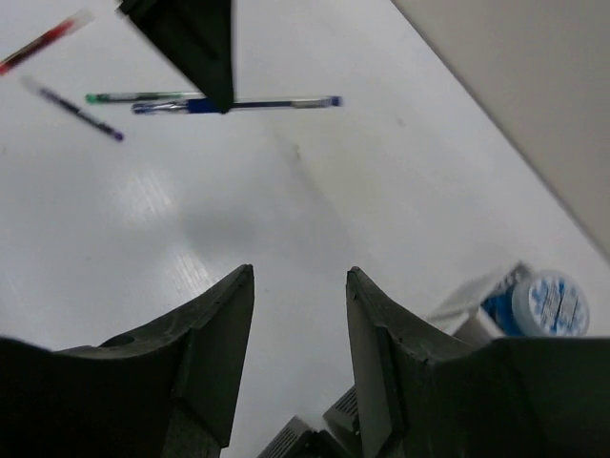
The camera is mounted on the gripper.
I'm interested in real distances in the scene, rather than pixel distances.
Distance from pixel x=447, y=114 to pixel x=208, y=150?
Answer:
Looks like 36.0 cm.
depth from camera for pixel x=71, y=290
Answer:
The depth is 38.4 cm.
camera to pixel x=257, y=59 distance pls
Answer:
That's 53.6 cm.
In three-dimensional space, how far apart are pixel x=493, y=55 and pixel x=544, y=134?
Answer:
approx 13.4 cm
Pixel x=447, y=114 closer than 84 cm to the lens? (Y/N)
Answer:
Y
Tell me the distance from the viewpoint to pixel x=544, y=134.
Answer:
The camera is 52.6 cm from pixel x=544, y=134.
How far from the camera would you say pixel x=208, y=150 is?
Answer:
47.1 cm.
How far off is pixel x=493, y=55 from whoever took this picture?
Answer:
About 53.4 cm.
